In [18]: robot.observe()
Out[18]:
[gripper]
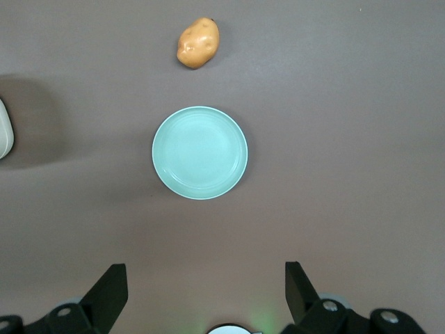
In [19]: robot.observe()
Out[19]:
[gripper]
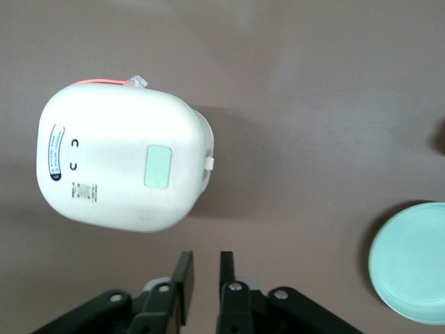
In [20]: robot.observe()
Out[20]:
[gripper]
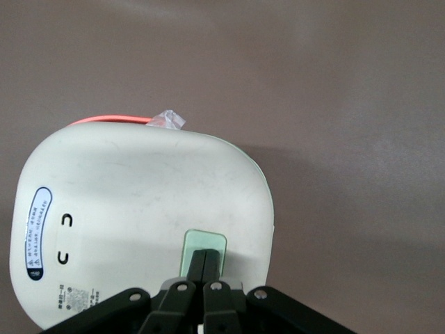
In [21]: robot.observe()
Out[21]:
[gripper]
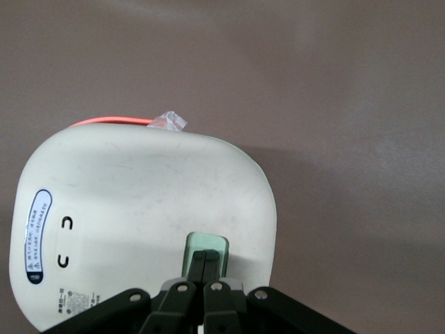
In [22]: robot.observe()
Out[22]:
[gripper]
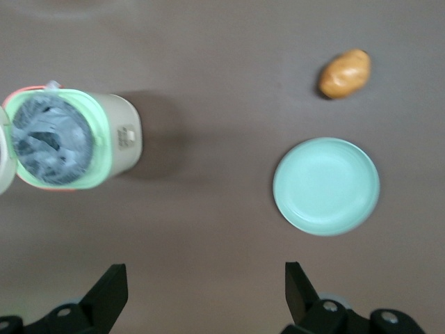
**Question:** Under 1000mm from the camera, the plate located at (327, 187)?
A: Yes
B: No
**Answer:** A: Yes

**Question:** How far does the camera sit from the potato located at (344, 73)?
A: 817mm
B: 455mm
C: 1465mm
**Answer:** B: 455mm

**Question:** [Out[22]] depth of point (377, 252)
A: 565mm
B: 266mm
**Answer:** A: 565mm

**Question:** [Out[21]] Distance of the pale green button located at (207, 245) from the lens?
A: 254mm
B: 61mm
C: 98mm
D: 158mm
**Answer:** D: 158mm

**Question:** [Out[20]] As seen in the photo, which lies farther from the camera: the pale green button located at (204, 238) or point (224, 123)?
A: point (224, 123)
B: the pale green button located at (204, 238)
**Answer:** A: point (224, 123)

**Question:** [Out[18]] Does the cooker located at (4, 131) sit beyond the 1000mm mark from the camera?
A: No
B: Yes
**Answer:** A: No

